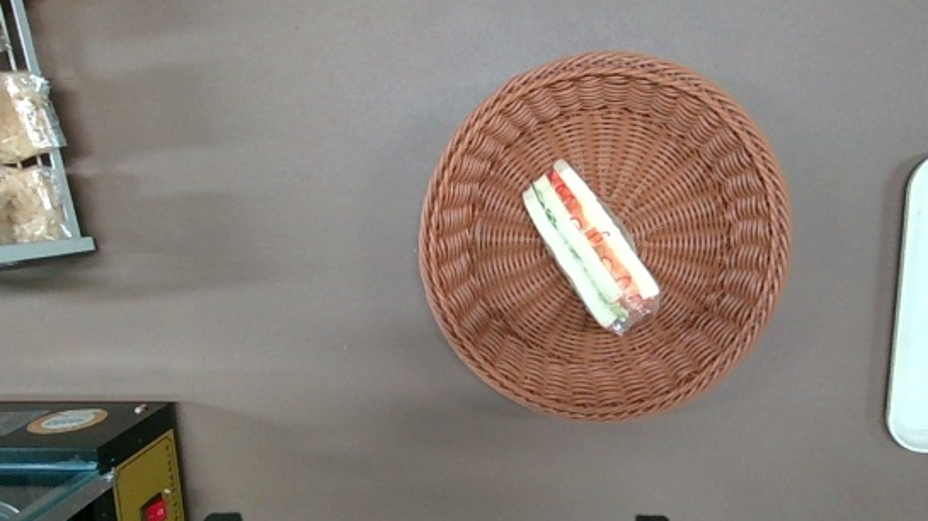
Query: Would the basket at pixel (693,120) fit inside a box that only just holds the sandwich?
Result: no
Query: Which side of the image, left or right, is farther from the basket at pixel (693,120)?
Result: left
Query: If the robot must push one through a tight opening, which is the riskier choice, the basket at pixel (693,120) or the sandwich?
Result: the basket
